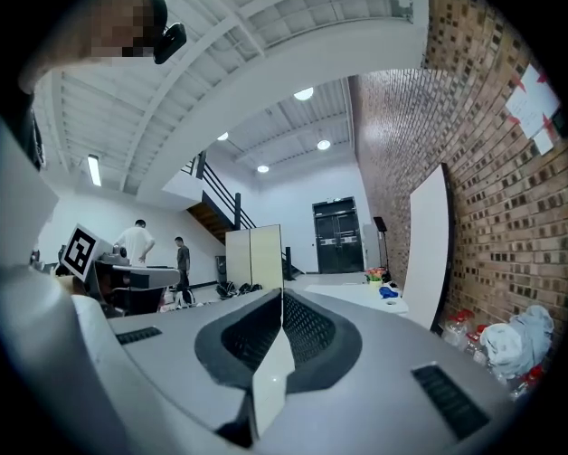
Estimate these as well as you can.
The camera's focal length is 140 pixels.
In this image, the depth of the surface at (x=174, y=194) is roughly 255 centimetres.
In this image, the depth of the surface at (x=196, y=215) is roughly 424 centimetres.
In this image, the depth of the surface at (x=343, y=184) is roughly 584 centimetres.
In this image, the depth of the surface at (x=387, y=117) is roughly 151 centimetres.
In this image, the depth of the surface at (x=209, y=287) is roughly 414 centimetres.
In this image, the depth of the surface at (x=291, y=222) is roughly 669 centimetres.
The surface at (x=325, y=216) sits 613 centimetres from the camera.
